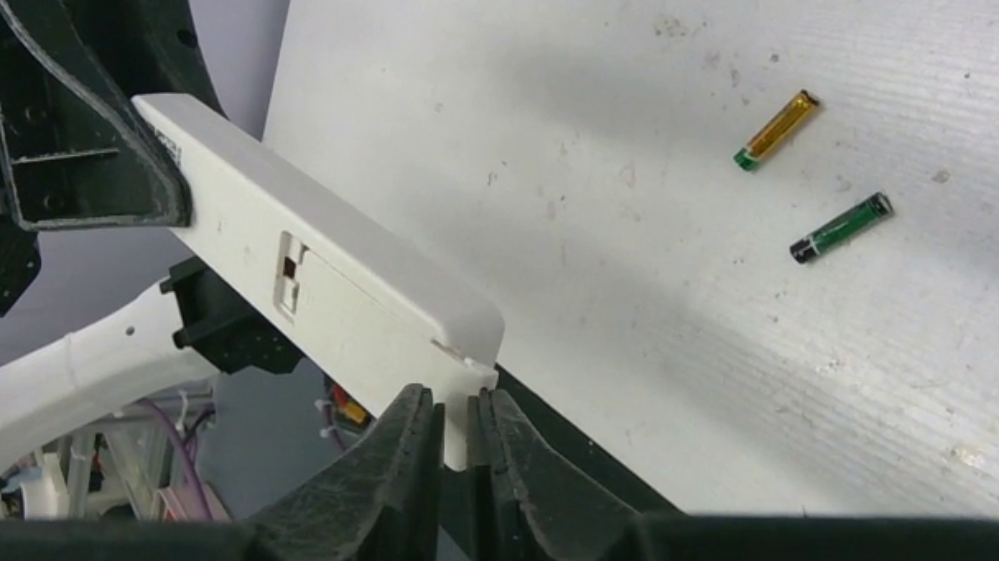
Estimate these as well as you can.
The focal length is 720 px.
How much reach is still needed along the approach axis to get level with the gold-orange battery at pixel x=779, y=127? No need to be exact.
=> 7 inches in the pointing direction.
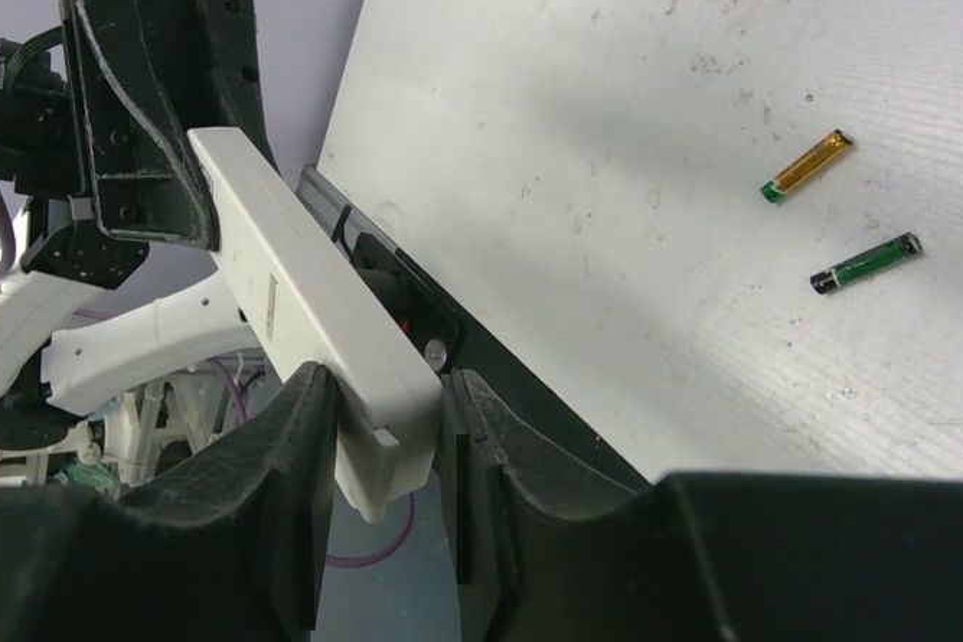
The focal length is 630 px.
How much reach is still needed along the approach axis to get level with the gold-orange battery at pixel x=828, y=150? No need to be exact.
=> 6 inches in the pointing direction.
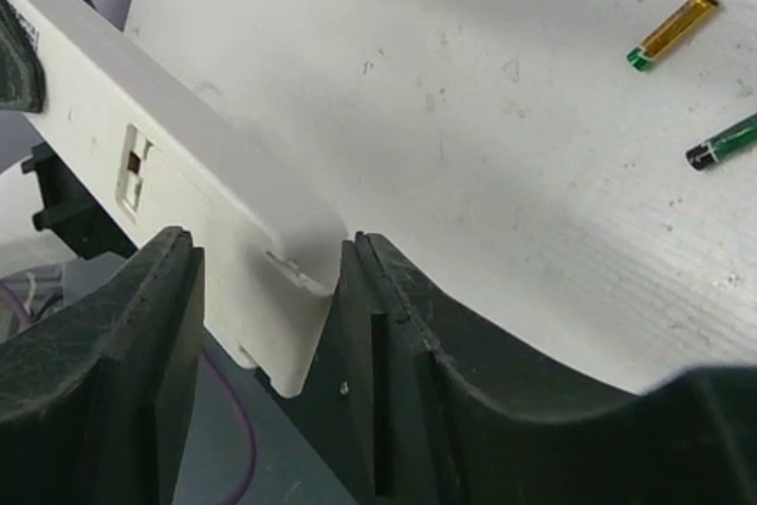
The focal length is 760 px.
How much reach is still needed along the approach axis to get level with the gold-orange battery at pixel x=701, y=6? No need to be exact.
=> 7 inches in the pointing direction.
